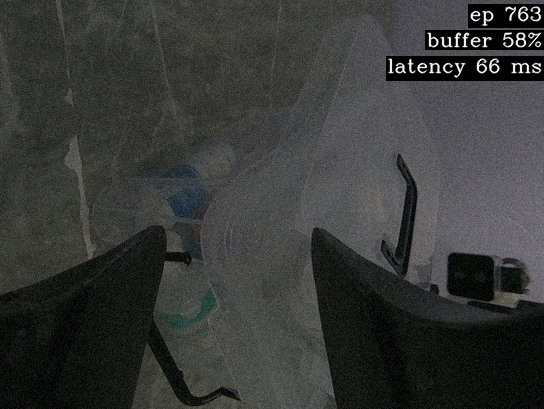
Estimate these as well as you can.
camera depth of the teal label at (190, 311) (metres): 0.245
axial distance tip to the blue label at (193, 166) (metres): 0.104
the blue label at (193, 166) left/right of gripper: left
